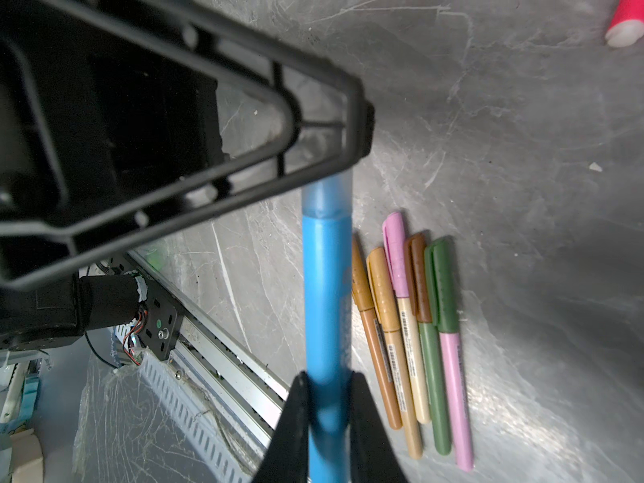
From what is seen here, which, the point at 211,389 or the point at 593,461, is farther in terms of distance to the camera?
the point at 211,389

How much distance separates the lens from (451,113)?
19.2cm

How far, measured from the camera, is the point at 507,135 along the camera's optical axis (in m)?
0.174

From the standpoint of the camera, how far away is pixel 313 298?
7.9 cm

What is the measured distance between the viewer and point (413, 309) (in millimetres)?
188

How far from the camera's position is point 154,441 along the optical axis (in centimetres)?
35.3

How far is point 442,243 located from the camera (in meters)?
0.182

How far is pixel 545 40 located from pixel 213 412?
412 mm

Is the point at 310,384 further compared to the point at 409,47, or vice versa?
the point at 409,47

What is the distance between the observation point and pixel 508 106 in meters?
0.174

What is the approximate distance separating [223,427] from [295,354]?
0.392 ft

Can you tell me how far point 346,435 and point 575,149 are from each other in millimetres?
192

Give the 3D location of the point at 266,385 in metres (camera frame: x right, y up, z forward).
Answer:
(-0.054, -0.133, 0.271)

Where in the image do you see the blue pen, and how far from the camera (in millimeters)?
[325,293], 77 millimeters

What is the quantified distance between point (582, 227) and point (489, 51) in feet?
0.407

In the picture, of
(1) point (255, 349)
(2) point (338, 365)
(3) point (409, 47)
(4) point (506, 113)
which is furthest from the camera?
(1) point (255, 349)

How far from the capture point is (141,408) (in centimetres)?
37.4

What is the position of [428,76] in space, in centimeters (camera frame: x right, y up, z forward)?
(8.2, 11.9, 20.2)
